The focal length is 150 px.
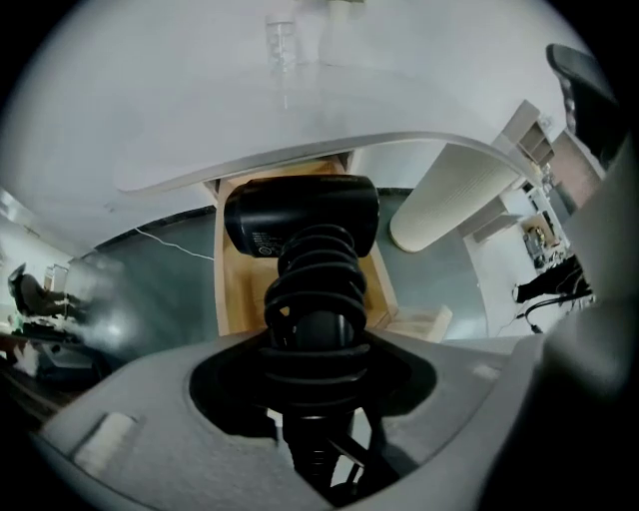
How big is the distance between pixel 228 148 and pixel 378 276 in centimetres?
20.6

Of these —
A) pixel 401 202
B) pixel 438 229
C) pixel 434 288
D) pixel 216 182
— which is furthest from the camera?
pixel 401 202

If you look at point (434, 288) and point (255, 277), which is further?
point (434, 288)

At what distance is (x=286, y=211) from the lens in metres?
0.110

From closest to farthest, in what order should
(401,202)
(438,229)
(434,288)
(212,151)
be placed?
1. (212,151)
2. (438,229)
3. (434,288)
4. (401,202)

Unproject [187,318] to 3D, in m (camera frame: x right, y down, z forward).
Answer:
(-0.775, 0.391, 0.687)

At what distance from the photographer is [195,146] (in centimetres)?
8.4

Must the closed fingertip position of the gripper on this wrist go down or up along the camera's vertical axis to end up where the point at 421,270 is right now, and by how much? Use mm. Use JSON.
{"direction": "down", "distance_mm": 57}

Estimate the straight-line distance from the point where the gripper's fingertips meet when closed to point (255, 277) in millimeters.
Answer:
209

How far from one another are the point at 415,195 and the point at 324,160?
0.618 m

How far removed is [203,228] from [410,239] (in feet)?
4.281

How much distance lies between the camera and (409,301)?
2.519 ft

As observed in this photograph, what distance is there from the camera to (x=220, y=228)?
20.3 centimetres

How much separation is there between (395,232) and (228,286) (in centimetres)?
90.5

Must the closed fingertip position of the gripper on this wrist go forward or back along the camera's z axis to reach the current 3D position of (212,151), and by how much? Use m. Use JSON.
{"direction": "back", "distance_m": 0.026}

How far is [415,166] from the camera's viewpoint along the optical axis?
813mm

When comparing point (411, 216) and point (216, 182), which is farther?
point (411, 216)

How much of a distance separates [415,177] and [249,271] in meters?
1.205

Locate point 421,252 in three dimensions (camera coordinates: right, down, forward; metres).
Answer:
(0.677, -0.008, 0.868)

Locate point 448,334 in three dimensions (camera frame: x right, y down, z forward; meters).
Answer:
(0.780, 0.487, 0.663)

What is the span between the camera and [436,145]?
65.0 cm

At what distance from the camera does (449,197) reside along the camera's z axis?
461 mm

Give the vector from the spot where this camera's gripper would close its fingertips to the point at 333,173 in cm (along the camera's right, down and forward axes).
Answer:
(2.2, -20.3, 15.0)

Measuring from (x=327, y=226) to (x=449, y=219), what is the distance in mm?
726

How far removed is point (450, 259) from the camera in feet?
2.792

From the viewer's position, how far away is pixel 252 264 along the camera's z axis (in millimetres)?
284
